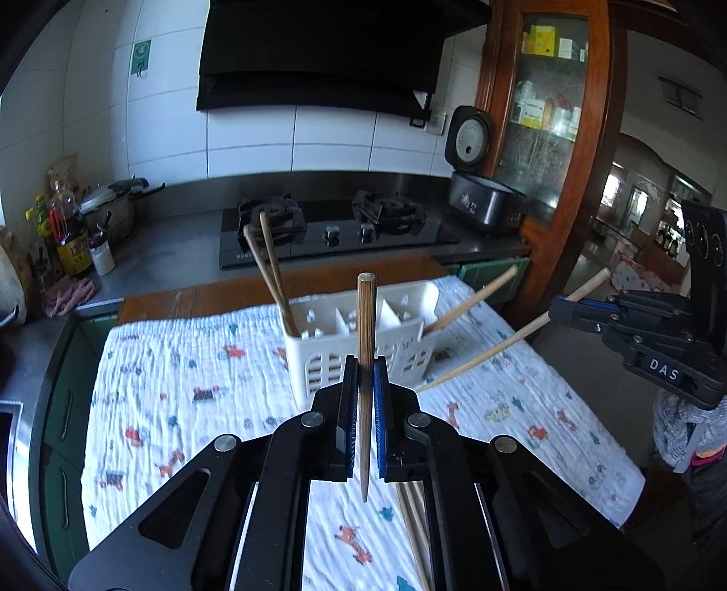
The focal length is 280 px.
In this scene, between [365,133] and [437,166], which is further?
[437,166]

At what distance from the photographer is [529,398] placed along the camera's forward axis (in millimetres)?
385

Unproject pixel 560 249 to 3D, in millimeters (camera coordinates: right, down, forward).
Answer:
(771, -176, 917)

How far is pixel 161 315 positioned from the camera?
43.7cm

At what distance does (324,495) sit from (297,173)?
1.03 meters

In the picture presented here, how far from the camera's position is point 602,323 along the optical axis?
133 millimetres

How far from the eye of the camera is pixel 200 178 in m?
0.85

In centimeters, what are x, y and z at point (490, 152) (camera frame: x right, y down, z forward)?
(58.7, -67.5, 112.0)

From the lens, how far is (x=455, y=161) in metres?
1.05

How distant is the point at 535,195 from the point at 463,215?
38.8 centimetres

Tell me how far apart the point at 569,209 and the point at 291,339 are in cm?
109.7

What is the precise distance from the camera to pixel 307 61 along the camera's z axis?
678mm

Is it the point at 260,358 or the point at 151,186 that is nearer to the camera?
the point at 260,358

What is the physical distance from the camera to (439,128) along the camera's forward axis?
1.11m

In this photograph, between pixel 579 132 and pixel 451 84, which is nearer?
pixel 579 132

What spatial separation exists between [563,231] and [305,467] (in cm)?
117.7

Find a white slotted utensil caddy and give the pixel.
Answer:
(339,355)

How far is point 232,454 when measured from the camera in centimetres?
6.1

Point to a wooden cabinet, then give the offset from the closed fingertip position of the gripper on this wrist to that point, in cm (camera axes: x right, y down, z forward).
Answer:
[555, 137], offset (79.1, -69.4, 71.1)
